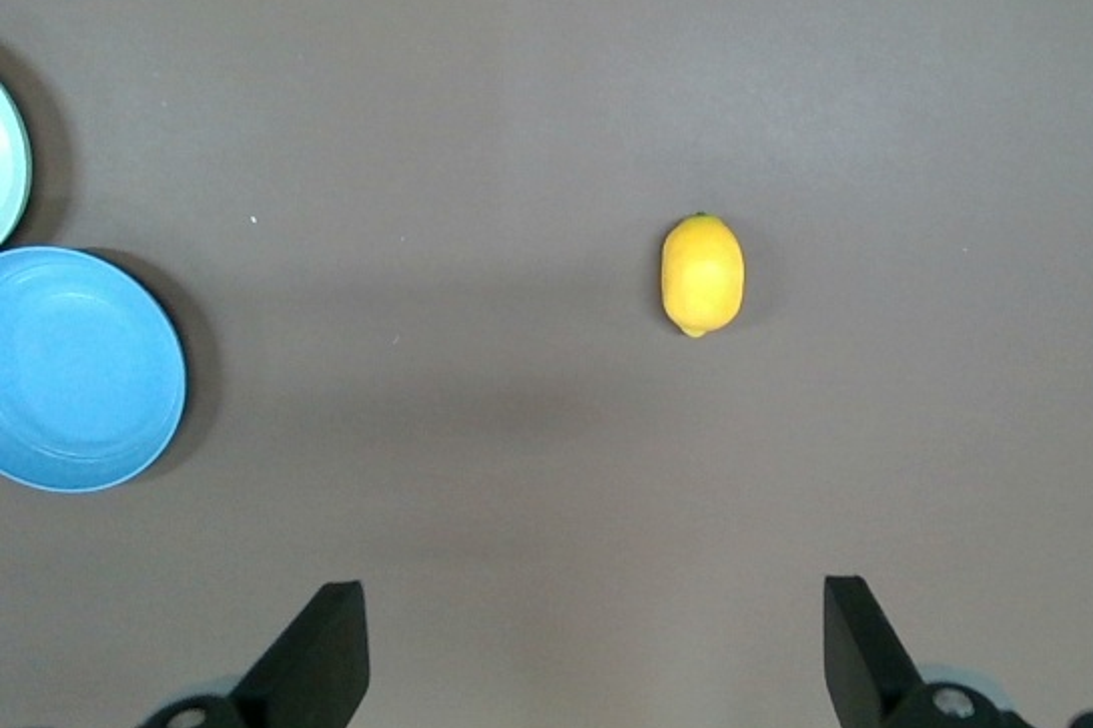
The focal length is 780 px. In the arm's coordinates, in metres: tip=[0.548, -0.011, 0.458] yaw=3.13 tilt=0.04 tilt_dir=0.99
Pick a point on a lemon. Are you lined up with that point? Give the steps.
Lemon: pixel (702, 265)
Spot straight below the gripper: (639, 300)
Offset right in the picture ≈ 0.047 m
Offset up in the picture ≈ 0.032 m
Picture right, in the arm's axes = (cos(yaw), sin(yaw)) = (cos(3.13), sin(3.13)) = (-1.000, 0.012)
Picture up, in the arm's axes = (-sin(yaw), cos(yaw)) = (-0.012, -1.000)
Move = offset right × picture right + offset up × picture up = 0.047 × (-1.000, 0.012) + 0.032 × (-0.012, -1.000) = (-0.047, -0.031) m
Goal = tip + move = (0.548, -0.011) + (-0.047, -0.031) = (0.501, -0.042) m
Distance to move = √((-0.047)² + (-0.031)²) = 0.056 m
Lined up (within 0.02 m)? 0.056 ≥ 0.02, so no
